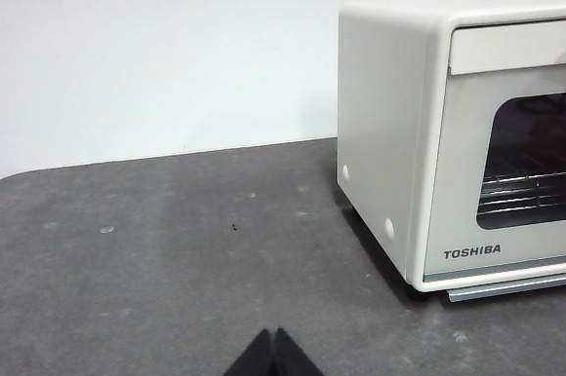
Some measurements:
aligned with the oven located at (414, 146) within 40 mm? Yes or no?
No.
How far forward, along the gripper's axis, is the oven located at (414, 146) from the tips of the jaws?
0.179 m.
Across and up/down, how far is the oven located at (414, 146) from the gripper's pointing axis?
0.088 m right, 0.024 m up.
